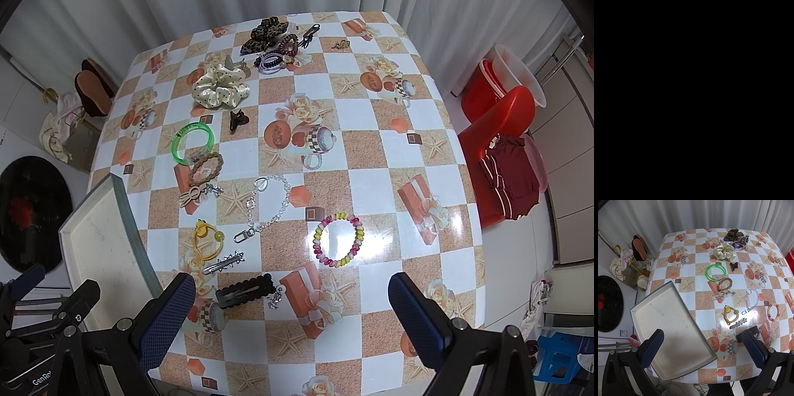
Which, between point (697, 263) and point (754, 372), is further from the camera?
point (697, 263)

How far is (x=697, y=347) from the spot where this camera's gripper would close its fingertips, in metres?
0.18

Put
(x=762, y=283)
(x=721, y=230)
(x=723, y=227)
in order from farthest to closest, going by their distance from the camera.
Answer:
1. (x=723, y=227)
2. (x=721, y=230)
3. (x=762, y=283)

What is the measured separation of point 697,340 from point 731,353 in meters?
0.12

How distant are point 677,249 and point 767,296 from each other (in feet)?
1.53

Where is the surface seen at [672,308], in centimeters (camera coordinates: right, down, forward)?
(-8.0, 3.7, 31.5)

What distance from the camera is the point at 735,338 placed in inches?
10.19

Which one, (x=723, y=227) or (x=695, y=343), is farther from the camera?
(x=723, y=227)

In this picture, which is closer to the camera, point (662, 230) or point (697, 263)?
point (697, 263)

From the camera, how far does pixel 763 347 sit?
0.201 feet

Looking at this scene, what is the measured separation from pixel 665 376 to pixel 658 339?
27.4cm

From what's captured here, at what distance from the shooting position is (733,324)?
271mm

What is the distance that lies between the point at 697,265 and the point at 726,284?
145mm

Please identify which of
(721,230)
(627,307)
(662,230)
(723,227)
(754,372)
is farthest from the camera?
(627,307)

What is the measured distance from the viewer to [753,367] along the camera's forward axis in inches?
8.14

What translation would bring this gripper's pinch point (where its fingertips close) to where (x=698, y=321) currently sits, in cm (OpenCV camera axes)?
(-0.3, 3.5, 16.8)

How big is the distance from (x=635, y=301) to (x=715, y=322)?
1123 millimetres

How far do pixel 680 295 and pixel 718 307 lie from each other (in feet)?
0.46

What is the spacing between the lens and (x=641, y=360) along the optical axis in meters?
0.06

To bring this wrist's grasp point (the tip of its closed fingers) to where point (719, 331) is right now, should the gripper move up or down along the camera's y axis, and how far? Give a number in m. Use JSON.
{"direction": "down", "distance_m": 0.063}

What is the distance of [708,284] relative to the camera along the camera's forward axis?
0.34 meters

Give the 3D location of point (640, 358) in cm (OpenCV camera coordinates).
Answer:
(-5.0, 5.2, 5.8)

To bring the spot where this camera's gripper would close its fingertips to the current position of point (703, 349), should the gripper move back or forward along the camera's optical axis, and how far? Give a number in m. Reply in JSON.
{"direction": "forward", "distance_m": 0.131}

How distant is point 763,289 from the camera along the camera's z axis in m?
0.30

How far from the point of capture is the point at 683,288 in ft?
1.13

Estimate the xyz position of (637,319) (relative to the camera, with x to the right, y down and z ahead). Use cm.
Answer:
(-23.9, 8.3, 32.0)

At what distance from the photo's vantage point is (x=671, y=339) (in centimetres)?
27.9
